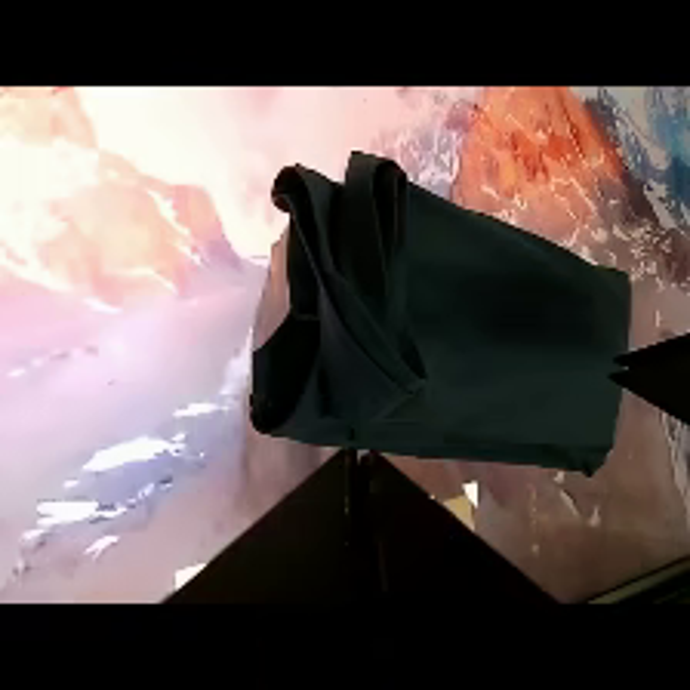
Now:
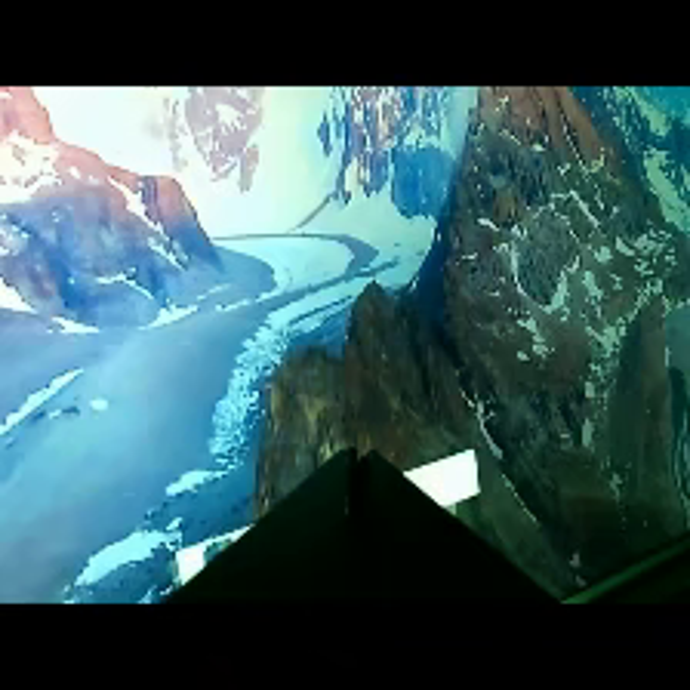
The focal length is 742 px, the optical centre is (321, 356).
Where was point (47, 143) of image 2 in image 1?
[89, 149]
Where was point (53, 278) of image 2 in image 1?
[86, 265]
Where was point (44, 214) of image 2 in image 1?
[82, 208]
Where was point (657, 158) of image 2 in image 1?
[657, 190]
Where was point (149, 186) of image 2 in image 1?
[179, 194]
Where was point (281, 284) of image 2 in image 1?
hidden
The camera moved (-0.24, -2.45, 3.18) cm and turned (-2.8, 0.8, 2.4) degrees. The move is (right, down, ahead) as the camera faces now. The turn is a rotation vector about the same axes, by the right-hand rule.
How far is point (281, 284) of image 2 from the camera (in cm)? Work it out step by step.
Match in image 1: hidden, so can't triangulate
Depth by eye ≈ 46.1 cm
